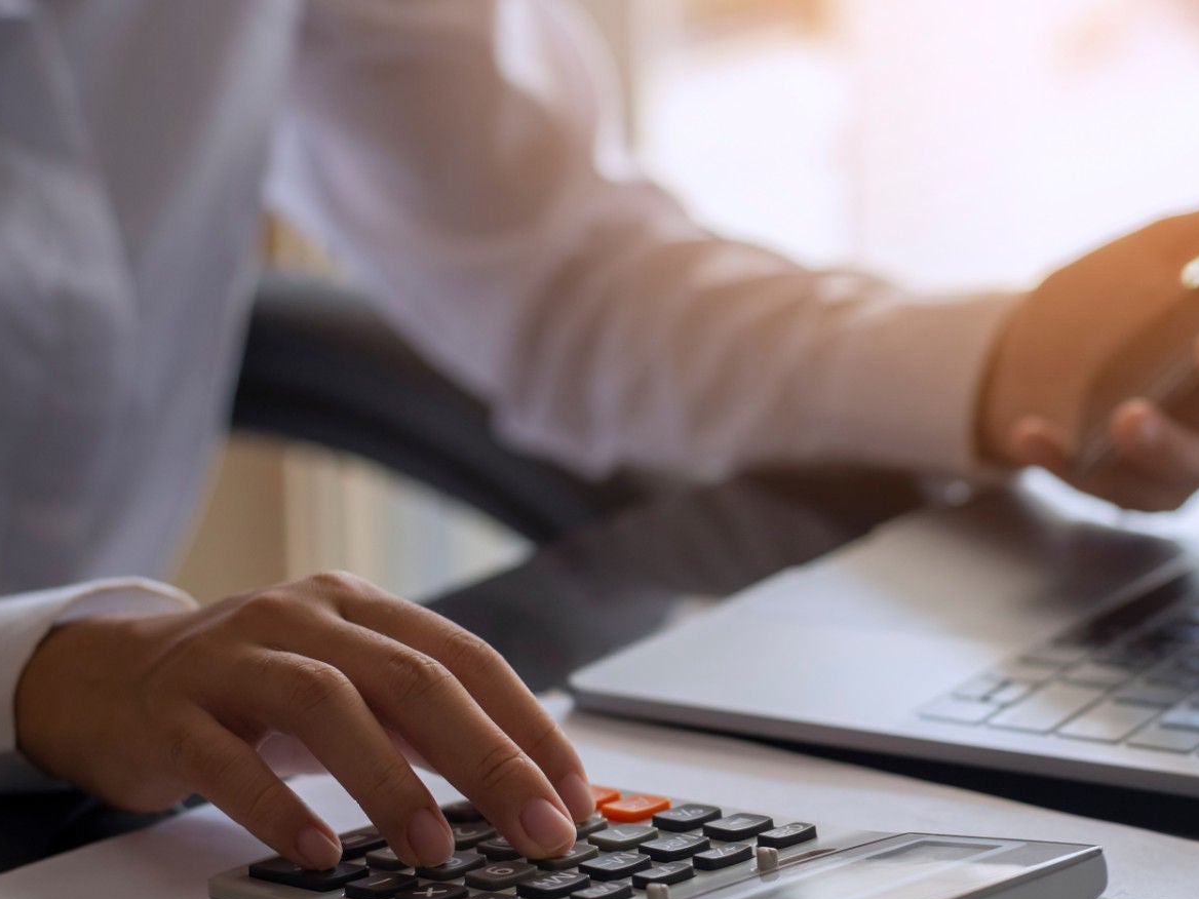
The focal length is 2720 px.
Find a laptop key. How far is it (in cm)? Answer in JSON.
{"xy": [1047, 707], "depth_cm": 70.2}
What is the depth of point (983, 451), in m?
0.97
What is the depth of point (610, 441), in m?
1.14
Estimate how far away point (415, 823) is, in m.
0.58
